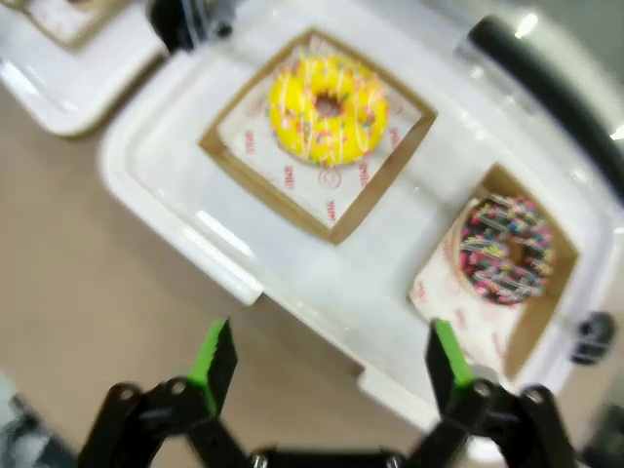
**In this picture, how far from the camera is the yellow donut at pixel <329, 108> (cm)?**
26.8

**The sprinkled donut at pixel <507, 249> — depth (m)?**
0.252

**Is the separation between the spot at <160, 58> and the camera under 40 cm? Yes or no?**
yes

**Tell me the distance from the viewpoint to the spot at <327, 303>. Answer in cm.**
27.0

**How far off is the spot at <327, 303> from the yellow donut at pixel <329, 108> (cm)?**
15.4

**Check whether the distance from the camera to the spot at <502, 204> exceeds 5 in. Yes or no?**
yes

